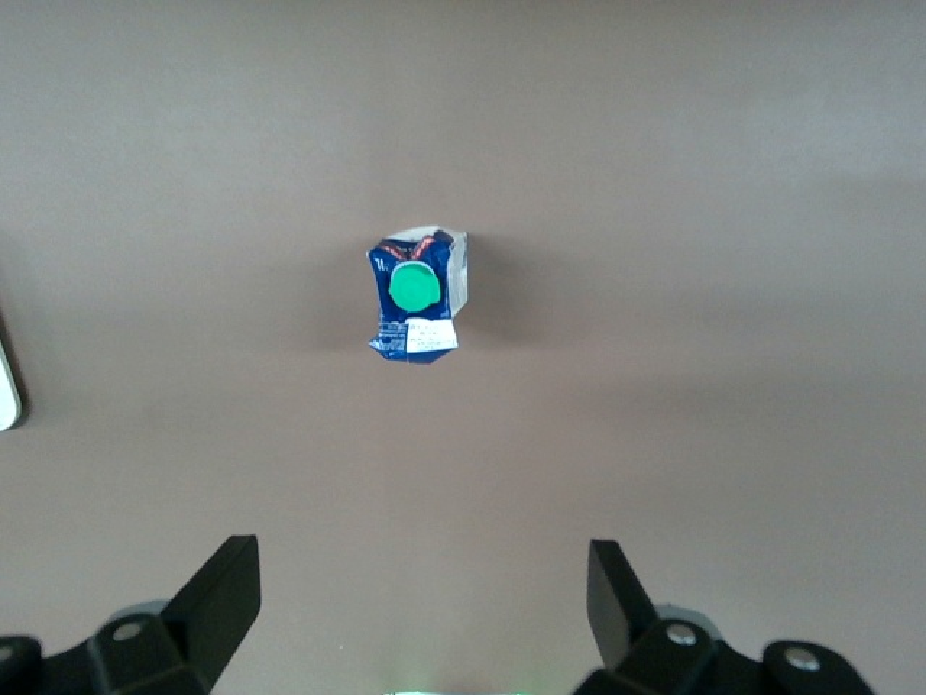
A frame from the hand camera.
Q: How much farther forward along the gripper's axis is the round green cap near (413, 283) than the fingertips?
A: About 9.1 in.
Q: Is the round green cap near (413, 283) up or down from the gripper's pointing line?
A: Up.
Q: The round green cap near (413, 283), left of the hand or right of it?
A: Left.
